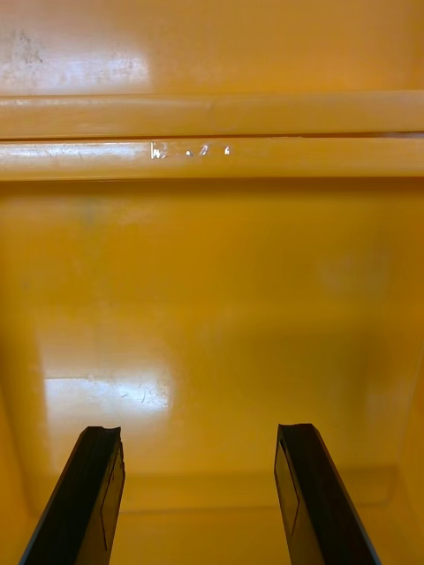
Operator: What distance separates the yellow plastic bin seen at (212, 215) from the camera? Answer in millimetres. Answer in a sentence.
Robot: The distance from the camera to the yellow plastic bin seen at (212, 215) is 209 millimetres.
